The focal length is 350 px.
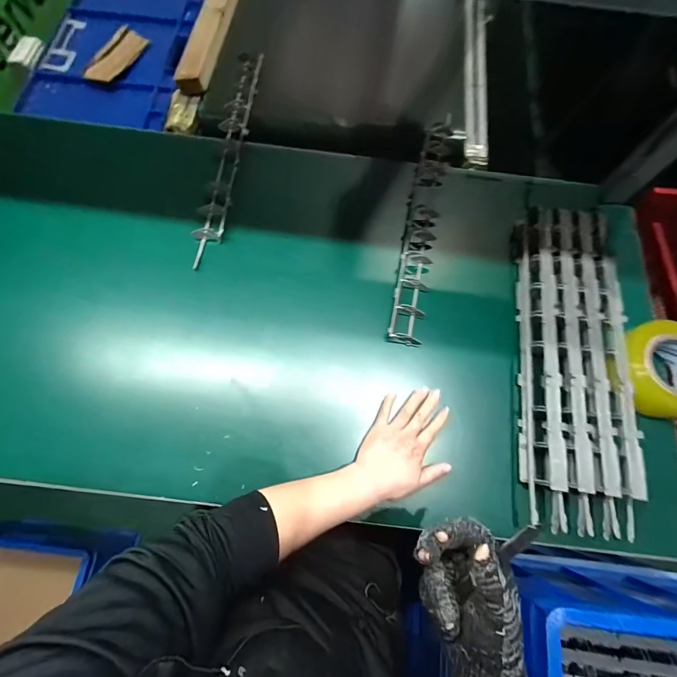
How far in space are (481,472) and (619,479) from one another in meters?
0.16

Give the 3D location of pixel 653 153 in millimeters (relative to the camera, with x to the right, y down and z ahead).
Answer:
(484, -284, 531)

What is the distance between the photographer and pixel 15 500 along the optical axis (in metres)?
1.27

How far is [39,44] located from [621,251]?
1328mm

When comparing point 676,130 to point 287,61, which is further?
point 287,61

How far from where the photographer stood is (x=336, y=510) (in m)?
0.38

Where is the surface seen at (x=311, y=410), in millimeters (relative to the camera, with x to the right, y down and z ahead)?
(-43, 112, 538)

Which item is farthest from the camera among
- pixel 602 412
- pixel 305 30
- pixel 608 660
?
pixel 305 30

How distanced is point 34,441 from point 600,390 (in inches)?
46.77

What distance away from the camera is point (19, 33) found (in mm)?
781

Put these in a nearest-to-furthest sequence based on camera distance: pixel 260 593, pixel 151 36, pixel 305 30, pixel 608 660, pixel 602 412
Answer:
1. pixel 260 593
2. pixel 602 412
3. pixel 608 660
4. pixel 305 30
5. pixel 151 36

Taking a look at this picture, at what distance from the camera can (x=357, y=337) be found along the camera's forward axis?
0.57 meters

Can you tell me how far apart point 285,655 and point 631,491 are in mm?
440

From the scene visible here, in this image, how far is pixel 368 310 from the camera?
0.57 meters

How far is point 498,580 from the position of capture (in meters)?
0.26

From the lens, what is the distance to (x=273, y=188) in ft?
1.91

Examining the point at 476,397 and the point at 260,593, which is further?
the point at 476,397

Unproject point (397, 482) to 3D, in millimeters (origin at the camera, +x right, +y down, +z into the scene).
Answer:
(72, 178, 425)

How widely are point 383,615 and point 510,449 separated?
10.61 inches

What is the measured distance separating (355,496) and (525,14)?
2407 millimetres

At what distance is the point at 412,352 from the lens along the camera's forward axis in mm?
549

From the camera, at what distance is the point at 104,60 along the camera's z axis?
0.73 metres

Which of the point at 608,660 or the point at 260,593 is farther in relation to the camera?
the point at 608,660
